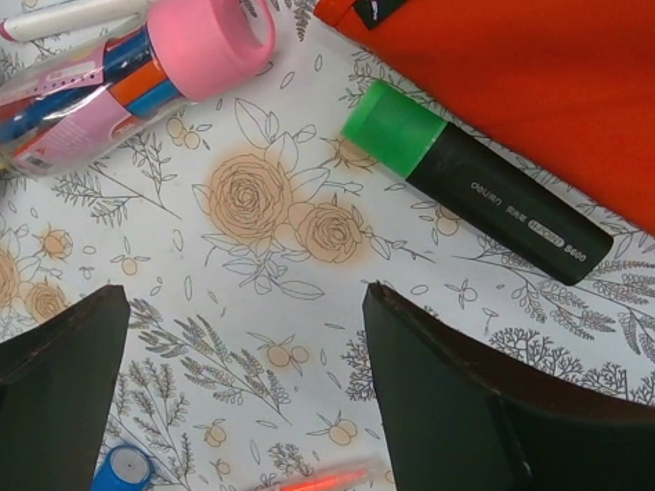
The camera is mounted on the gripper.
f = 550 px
After a horizontal flip of the picture, would the blue-capped marker located at x=120, y=480 sit further to the left or right than the green-capped black marker located at x=440, y=159?
right
From the camera's view, which side of the blue-capped marker located at x=120, y=480 should I push, right or left, to slide it toward the green-capped black marker located at x=440, y=159?
left
If a printer prints this photo starting from its bottom edge, which of the blue-capped marker located at x=120, y=480 or the green-capped black marker located at x=440, y=159 gets printed first?
the blue-capped marker
